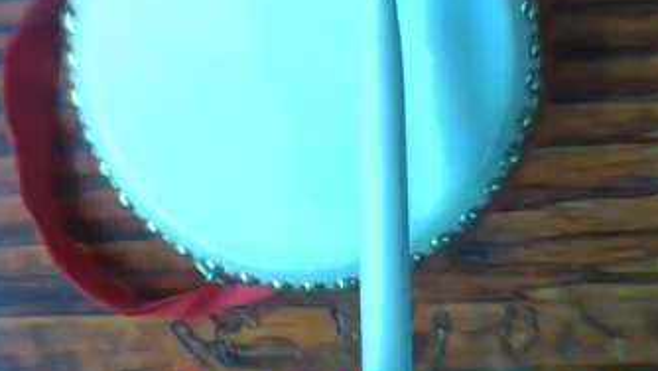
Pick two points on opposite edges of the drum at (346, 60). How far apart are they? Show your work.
Real span ≈ 16.3 cm
Edges: (64, 60), (538, 60)
Span in pixels = 538 − 64 = 474 px
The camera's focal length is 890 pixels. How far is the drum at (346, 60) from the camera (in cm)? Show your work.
Depth = focal length × real span / span in pixels = 890 × 16.3 / 474 = 30.6 cm
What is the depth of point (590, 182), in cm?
41.6
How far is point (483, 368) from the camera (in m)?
0.43
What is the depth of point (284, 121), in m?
0.30
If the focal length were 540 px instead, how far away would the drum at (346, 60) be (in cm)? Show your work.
Depth = focal length × real span / span in pixels = 540 × 16.3 / 474 = 18.6 cm
